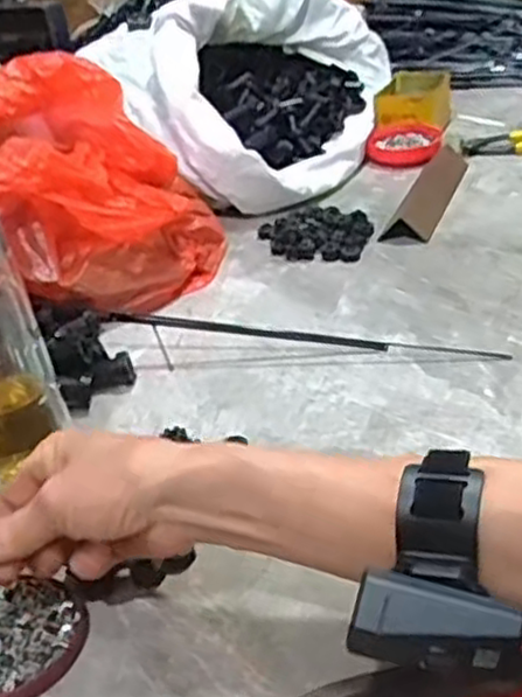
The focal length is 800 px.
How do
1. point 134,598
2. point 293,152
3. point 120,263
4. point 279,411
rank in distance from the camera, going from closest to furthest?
point 134,598, point 279,411, point 120,263, point 293,152

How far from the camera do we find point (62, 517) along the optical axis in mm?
383

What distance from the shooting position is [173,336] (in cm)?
67.8

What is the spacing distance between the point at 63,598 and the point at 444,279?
1.436 ft

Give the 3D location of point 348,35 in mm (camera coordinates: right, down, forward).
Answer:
(114, -384, 1063)

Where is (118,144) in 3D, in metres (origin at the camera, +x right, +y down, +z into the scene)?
(-0.131, -0.188, 0.809)

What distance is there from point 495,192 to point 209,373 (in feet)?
1.40

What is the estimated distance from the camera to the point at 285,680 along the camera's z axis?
37.9cm

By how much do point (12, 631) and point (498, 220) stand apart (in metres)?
0.60

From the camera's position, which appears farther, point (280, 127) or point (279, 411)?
point (280, 127)

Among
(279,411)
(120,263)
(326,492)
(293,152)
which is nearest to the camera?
(326,492)

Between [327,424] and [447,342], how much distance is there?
0.444 ft

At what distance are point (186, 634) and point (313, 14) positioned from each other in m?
0.85

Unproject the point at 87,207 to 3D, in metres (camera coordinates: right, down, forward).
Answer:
(-0.140, -0.112, 0.700)

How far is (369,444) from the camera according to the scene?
0.53m

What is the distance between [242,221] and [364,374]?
12.67 inches

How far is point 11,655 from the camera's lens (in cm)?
40.7

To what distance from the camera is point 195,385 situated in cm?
61.9

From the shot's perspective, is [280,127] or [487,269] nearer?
[487,269]

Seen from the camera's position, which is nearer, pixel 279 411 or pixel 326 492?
pixel 326 492

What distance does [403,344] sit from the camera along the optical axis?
0.62m

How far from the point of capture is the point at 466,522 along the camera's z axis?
1.070 ft

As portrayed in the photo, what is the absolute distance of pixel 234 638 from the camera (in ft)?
1.34
